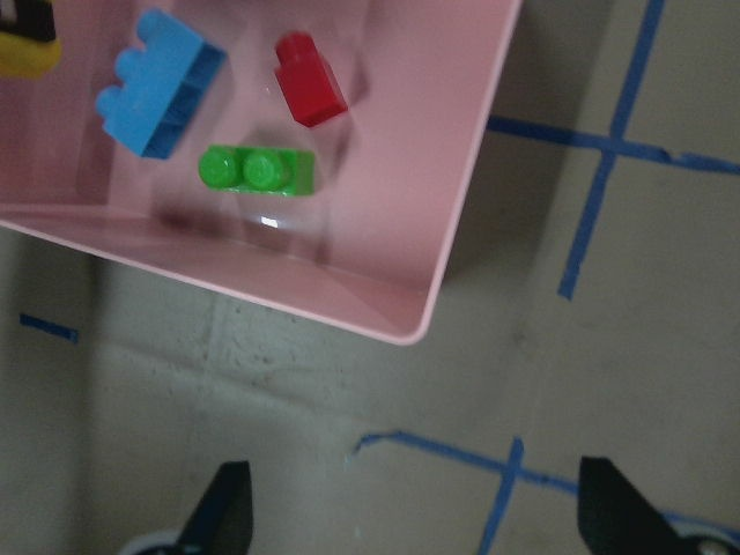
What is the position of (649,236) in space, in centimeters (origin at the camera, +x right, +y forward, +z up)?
(18.2, 35.3, 2.7)

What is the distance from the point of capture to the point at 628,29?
0.339m

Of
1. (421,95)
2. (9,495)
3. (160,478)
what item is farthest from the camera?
(9,495)

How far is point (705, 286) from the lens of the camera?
349 mm

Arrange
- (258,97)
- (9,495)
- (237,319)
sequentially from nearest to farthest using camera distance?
(258,97) → (237,319) → (9,495)

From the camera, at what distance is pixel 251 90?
1.305 feet

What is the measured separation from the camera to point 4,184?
1.238 ft

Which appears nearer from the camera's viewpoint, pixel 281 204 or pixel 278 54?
pixel 278 54

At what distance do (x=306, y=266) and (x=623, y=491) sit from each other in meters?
0.299

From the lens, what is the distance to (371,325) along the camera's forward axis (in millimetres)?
298

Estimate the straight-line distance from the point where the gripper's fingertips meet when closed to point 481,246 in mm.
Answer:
240

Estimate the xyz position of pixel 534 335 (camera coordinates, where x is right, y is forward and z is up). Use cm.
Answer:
(11.4, 37.8, -4.1)

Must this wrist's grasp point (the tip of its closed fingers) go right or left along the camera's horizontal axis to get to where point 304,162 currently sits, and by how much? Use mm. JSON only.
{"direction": "left", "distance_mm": 59}

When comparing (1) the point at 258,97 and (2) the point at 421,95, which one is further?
(1) the point at 258,97

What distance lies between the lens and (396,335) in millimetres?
290

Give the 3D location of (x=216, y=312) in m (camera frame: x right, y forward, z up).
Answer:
(-0.124, 0.429, -0.028)

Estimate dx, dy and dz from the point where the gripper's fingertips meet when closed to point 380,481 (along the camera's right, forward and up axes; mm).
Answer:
(-5, 259, -101)

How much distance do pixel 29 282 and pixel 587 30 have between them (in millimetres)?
481

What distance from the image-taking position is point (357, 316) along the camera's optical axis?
30.9cm

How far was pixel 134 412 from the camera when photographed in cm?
46.0

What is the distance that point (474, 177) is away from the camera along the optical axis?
37.1 centimetres

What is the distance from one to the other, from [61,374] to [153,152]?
22.3 cm

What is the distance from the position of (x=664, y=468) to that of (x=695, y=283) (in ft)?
0.428

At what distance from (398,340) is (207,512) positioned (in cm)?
17.6

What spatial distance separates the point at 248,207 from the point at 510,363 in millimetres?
227

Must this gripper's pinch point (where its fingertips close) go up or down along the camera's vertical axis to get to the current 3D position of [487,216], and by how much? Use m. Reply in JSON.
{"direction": "up", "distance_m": 0.100}
